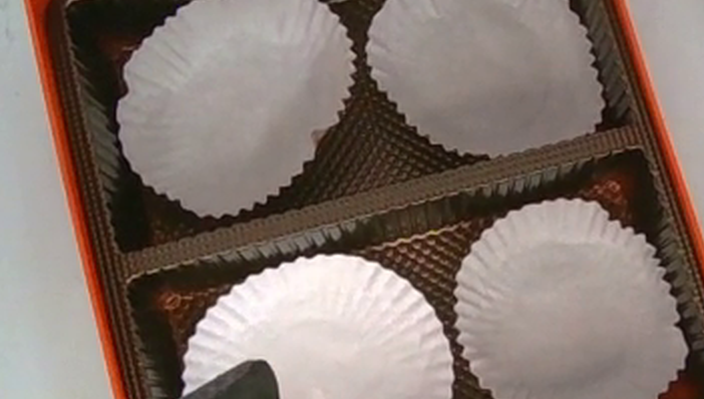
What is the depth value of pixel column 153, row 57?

35.1 centimetres

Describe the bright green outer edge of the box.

The outer edge of the box is orange-red, not green.

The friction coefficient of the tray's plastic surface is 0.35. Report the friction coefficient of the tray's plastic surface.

0.35

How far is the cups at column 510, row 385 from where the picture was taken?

30.6 centimetres

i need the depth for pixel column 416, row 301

32.2 centimetres

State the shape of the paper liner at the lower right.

Round with a fluted edge

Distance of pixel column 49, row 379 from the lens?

34.4 centimetres

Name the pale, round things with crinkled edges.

They are paper baking-style cups or liners.

